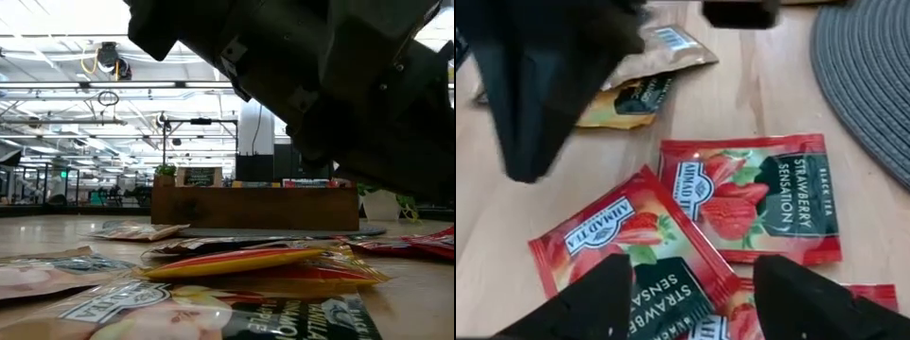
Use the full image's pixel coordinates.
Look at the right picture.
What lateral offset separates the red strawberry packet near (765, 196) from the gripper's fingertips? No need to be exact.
Just about 3 centimetres to the right.
